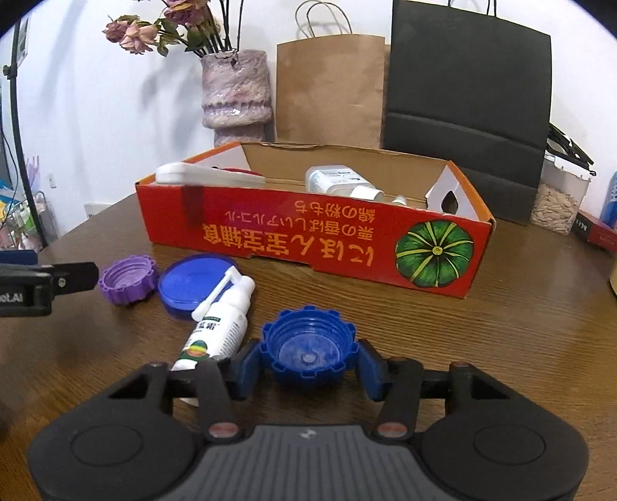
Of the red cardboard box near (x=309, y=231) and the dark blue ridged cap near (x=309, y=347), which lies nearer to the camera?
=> When the red cardboard box near (x=309, y=231) and the dark blue ridged cap near (x=309, y=347) are compared by distance to the camera, the closer is the dark blue ridged cap.
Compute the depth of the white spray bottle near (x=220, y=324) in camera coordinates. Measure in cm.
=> The depth of the white spray bottle near (x=220, y=324) is 15.0 cm.
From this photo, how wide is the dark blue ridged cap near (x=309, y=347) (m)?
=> Side to side, the width of the dark blue ridged cap near (x=309, y=347) is about 0.046 m.
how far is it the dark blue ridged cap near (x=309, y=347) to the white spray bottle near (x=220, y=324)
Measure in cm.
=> The real-world distance between the dark blue ridged cap near (x=309, y=347) and the white spray bottle near (x=220, y=324) is approximately 5.0 cm.
